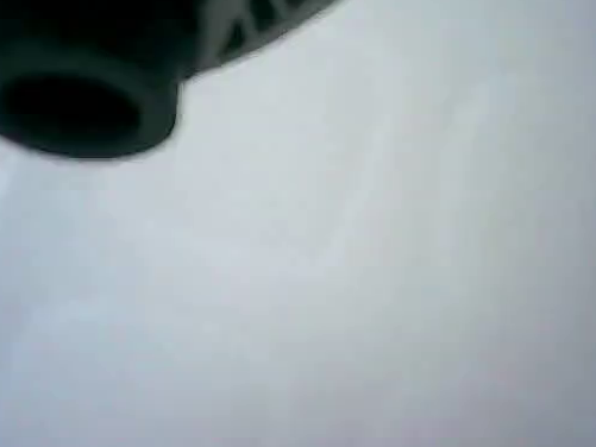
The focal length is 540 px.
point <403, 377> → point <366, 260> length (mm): 59
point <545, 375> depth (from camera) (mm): 254
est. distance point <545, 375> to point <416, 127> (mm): 132
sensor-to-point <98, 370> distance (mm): 255
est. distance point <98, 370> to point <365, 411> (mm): 126
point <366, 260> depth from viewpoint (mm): 248
